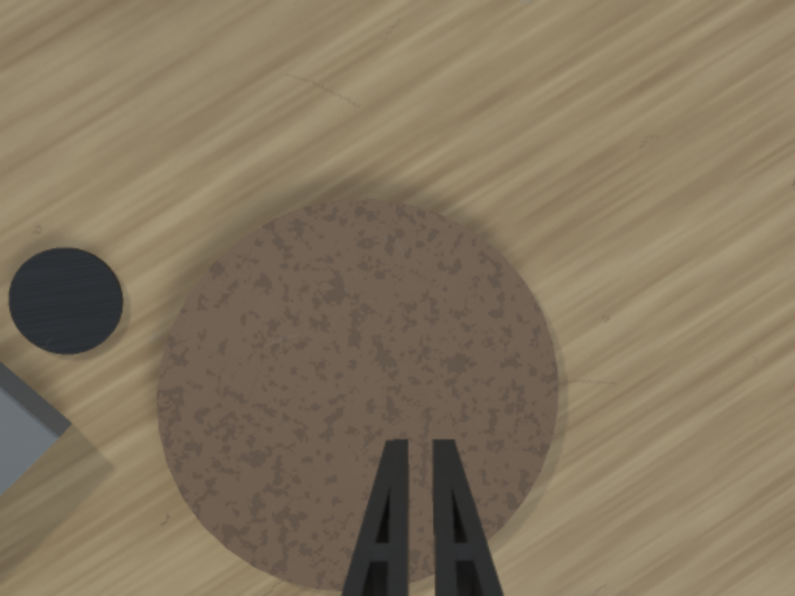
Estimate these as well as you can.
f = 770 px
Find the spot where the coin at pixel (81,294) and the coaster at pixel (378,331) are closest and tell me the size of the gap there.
12 millimeters
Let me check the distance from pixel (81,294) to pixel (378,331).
71 millimeters
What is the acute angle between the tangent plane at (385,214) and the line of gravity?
90°
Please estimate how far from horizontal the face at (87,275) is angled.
0°
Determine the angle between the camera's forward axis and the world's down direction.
11°
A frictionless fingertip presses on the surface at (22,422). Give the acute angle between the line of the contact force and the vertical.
1°
